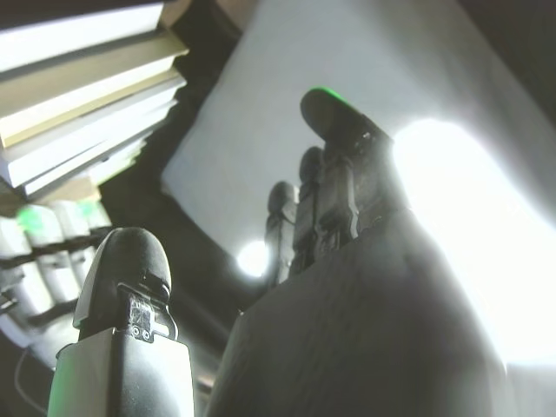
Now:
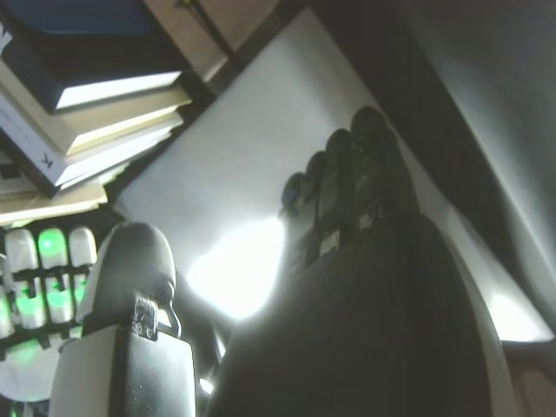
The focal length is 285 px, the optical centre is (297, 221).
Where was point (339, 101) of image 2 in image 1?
[412, 17]
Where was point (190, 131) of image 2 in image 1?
[215, 94]
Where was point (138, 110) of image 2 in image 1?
[106, 70]
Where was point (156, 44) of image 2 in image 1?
out of view
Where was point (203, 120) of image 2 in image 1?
[228, 77]
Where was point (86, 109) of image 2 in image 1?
[18, 78]
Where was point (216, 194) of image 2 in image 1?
[254, 170]
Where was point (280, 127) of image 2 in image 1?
[323, 72]
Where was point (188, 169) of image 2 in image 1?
[220, 143]
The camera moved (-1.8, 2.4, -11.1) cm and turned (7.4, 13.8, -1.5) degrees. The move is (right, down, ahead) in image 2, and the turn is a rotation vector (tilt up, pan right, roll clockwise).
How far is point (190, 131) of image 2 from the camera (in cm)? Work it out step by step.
Same point in image 1: (215, 94)
Lens distortion: small
With the camera's turn undone = (215, 94) rotated by (-7.4, -13.8, 1.5) degrees = (143, 123)
Shift in x = 143 − 190 = -47 px
Pixels from centre = 143 − 297 = -154 px
Depth = (focal length × move right − pixels from centre × move ahead) / shift = (285 × (-1.8) − (-154) × (-11.1)) / (-47) = (-513 − 1709.4) / (-47) = -2222.4 / (-47) = 47.3 cm
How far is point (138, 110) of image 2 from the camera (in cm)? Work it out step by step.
Same point in image 1: (106, 70)
Lens distortion: small
With the camera's turn undone = (106, 70) rotated by (-7.4, -13.8, 1.5) degrees = (8, 81)
Shift in x = 8 − 138 = -130 px
Pixels from centre = 8 − 297 = -289 px
Depth = (focal length × move right − pixels from centre × move ahead) / shift = (285 × (-1.8) − (-289) × (-11.1)) / (-130) = (-513 − 3207.9) / (-130) = -3720.9 / (-130) = 28.6 cm
